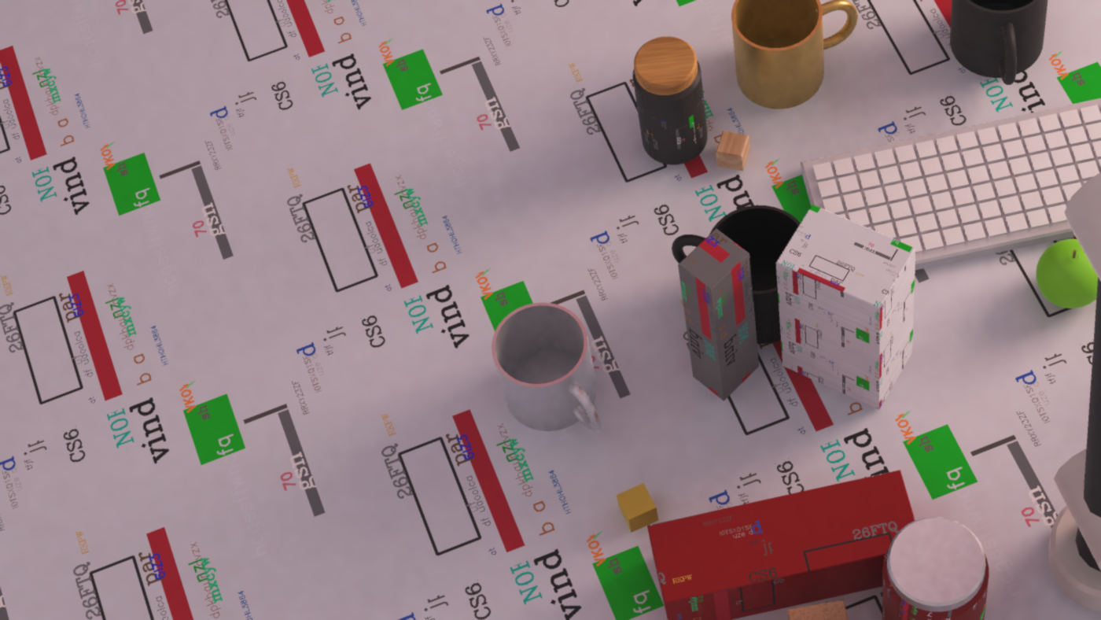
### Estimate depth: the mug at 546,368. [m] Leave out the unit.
2.1

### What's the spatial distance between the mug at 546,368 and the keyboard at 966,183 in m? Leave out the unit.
0.4

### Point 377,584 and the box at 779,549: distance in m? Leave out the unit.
0.3

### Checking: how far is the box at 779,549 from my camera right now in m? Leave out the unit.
1.9

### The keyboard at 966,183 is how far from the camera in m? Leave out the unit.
2.1

